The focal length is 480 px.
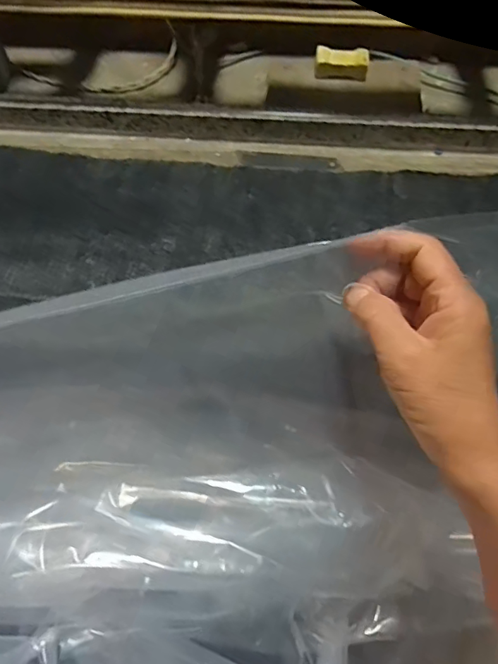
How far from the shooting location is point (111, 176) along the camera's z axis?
0.443 metres

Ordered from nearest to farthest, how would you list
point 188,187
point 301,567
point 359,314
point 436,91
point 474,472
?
1. point 474,472
2. point 359,314
3. point 301,567
4. point 188,187
5. point 436,91

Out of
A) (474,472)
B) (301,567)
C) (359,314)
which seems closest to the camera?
(474,472)

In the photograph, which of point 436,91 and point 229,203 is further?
point 436,91

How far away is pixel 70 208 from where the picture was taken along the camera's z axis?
42.4 cm

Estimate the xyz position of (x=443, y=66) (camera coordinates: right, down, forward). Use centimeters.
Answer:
(19.9, -27.2, 49.0)

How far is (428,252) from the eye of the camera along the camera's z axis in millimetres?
273

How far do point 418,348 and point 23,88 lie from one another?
480 mm

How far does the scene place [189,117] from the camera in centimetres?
44.5

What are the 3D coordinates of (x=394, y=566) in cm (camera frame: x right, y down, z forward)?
(12.2, 19.7, 40.3)

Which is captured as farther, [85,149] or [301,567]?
[85,149]

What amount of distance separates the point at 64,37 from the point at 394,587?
66.6 centimetres

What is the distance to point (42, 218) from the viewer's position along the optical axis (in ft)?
1.375

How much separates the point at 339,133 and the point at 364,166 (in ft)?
0.126

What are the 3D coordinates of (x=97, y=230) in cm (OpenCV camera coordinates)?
(-13.2, -8.8, 41.5)

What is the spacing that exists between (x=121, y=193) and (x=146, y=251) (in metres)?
0.070

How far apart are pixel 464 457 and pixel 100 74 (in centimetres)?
49.7

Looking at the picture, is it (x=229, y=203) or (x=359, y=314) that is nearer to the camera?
(x=359, y=314)

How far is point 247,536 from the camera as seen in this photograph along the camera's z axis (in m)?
0.393

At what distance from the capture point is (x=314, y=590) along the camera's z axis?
391 millimetres

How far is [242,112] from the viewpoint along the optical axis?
44.1 centimetres

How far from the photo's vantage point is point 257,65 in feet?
1.641

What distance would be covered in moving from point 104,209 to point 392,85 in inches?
11.65
